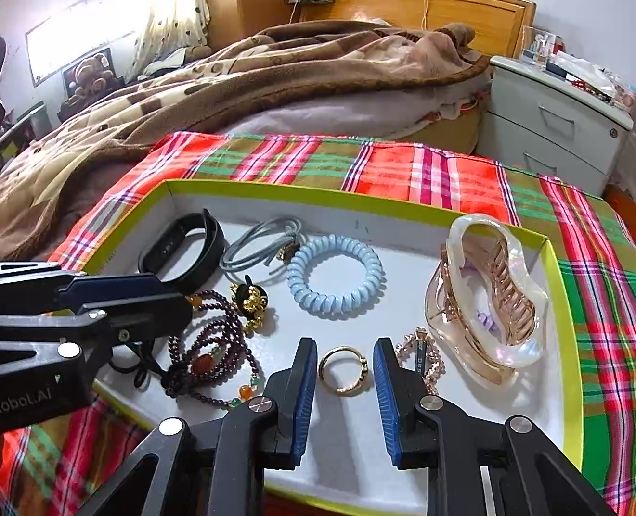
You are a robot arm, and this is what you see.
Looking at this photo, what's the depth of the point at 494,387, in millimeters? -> It's 103 millimetres away.
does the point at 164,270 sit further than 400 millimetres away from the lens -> No
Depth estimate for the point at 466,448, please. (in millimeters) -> I'd say 54 millimetres.
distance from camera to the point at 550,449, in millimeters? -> That's 45 millimetres.
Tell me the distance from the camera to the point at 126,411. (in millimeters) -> Around 92 millimetres.
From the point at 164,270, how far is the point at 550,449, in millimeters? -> My estimate is 217 millimetres.
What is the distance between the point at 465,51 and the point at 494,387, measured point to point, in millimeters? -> About 892 millimetres, straight-line.
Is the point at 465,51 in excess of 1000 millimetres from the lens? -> No
